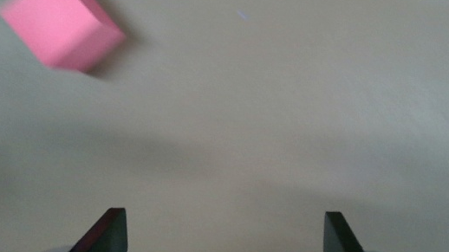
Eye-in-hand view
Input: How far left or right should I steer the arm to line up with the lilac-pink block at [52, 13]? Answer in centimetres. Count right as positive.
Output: -15.2
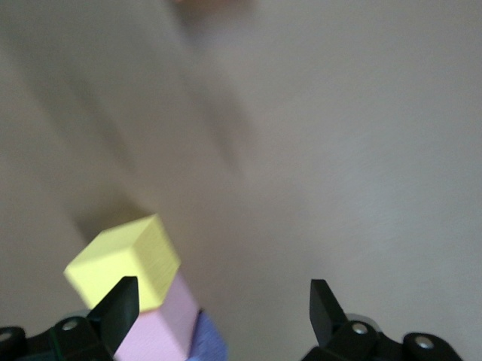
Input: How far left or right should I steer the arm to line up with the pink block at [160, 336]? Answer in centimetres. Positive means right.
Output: -6.3
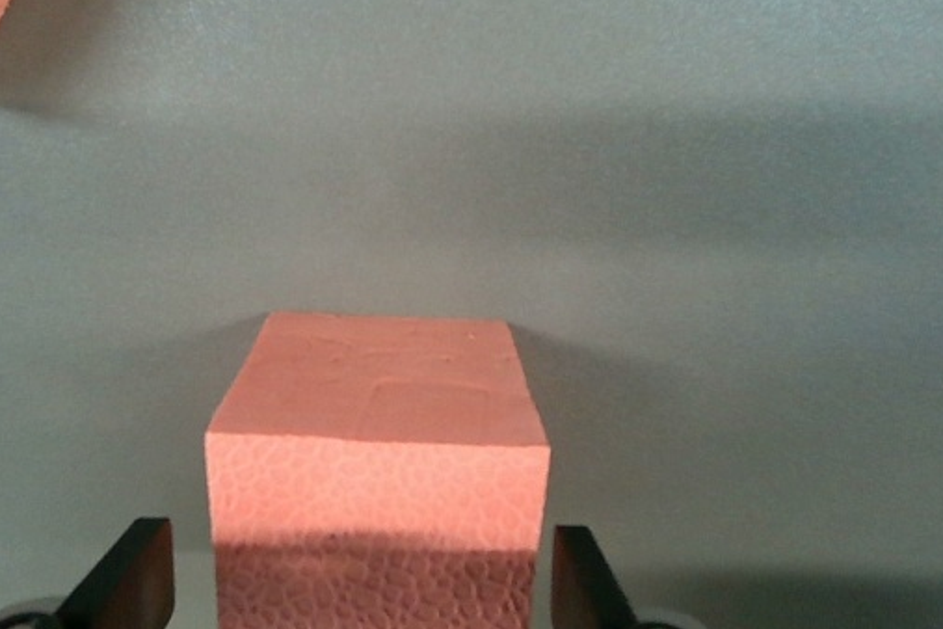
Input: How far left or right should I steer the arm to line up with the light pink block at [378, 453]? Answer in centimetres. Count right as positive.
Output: +0.5
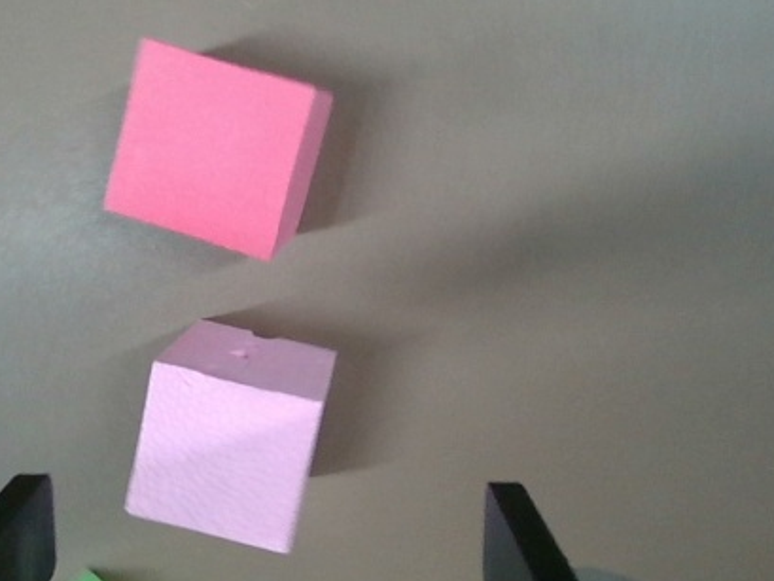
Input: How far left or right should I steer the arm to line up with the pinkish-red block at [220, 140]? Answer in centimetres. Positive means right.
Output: -2.1
